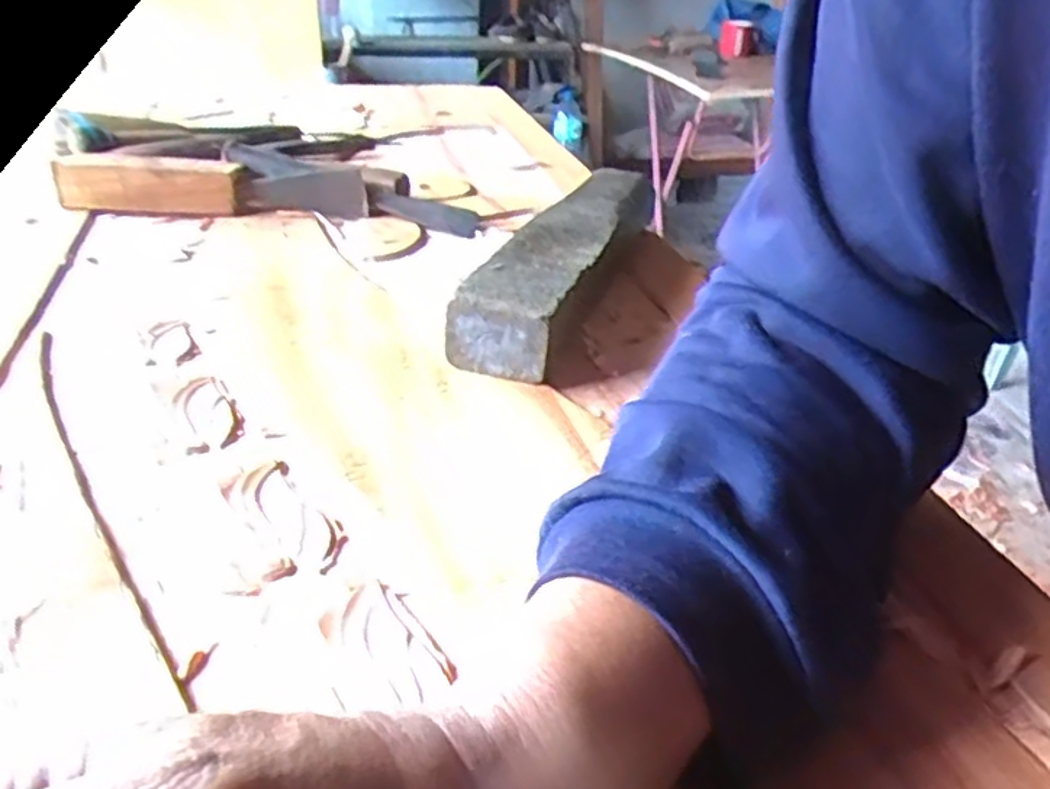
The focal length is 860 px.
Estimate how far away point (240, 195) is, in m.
0.61
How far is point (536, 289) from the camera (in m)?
0.52
